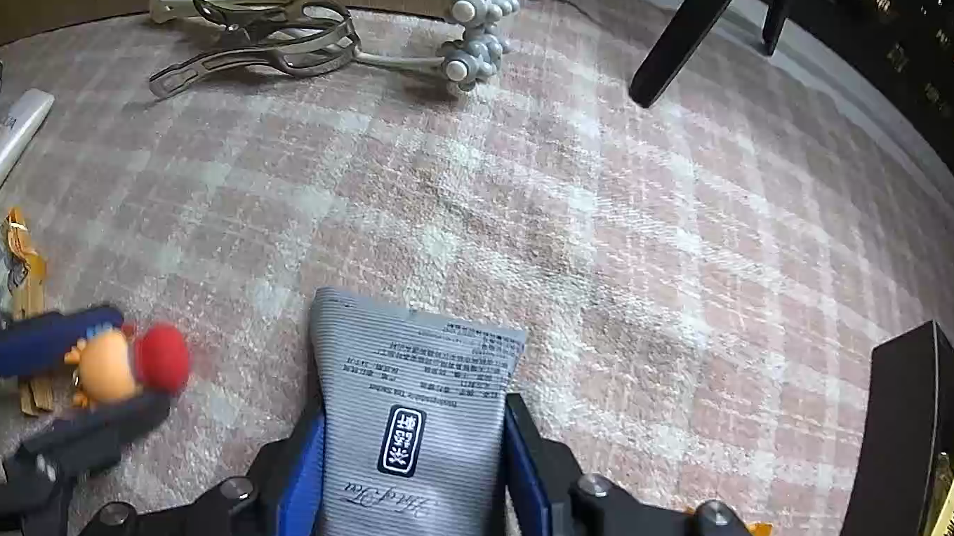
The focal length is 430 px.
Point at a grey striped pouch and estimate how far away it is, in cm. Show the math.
Position in the image: (413, 428)
Edge pixels: (327, 423), (500, 440)
Size in pixels = √((500 - 327)² + (440 - 423)²) = 174 px
True size ≈ 4.4 cm
Depth = focal length × true size / size in pixels = 430 × 4.4 / 174 = 10.9 cm
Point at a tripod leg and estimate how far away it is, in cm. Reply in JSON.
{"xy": [694, 7], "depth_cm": 13.3}
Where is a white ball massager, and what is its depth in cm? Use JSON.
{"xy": [467, 29], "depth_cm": 14.6}
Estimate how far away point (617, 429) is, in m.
0.121
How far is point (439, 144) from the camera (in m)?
0.161
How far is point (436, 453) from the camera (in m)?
0.101
